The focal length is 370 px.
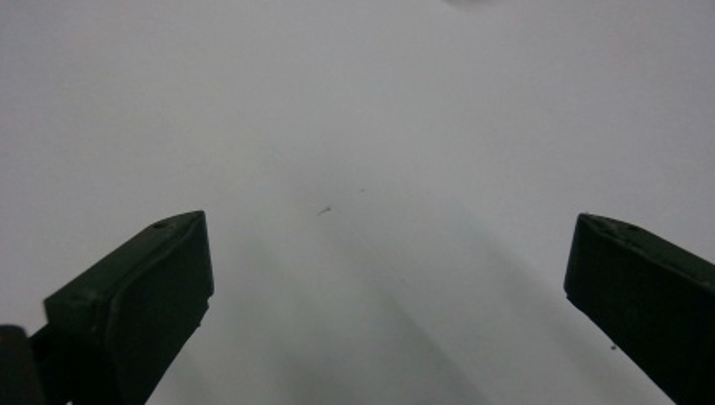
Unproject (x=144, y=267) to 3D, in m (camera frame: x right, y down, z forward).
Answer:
(-0.037, 0.011, 0.063)

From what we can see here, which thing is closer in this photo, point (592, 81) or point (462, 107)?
point (462, 107)

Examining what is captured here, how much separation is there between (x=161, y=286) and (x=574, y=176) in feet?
0.599

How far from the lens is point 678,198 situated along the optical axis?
178 millimetres

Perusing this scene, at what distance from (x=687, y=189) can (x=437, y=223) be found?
13.4cm

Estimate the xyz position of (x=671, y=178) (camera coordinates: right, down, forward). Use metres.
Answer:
(0.160, -0.012, 0.184)

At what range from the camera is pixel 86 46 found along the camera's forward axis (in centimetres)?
18.9

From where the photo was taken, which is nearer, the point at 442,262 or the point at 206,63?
the point at 442,262

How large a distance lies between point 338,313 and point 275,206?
51 millimetres

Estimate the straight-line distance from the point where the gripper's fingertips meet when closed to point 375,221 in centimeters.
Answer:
4.1

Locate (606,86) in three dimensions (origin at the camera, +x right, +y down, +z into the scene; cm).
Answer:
(14.8, -6.8, 21.6)

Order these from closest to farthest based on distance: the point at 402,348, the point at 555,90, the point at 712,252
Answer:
the point at 402,348, the point at 712,252, the point at 555,90

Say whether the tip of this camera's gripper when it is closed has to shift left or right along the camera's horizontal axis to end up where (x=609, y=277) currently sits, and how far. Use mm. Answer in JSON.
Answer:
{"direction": "right", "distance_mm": 45}

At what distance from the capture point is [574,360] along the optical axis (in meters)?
0.133

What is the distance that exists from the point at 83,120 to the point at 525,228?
0.665 ft

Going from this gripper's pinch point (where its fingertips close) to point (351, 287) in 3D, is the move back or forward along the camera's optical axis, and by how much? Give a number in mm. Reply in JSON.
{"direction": "forward", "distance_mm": 26}

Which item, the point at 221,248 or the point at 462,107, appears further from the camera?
the point at 462,107

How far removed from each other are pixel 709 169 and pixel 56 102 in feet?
1.065

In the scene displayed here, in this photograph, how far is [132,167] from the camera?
15.4cm

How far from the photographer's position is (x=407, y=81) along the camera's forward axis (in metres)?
0.199

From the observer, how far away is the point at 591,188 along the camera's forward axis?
0.175m

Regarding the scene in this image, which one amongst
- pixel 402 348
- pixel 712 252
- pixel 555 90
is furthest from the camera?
pixel 555 90

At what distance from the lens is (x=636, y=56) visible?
23.6 cm

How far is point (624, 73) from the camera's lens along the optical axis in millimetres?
225

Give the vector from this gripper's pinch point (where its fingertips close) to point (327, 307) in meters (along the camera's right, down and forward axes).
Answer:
(-0.019, 0.032, 0.021)

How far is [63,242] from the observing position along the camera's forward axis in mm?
135

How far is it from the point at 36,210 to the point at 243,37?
5.10 inches
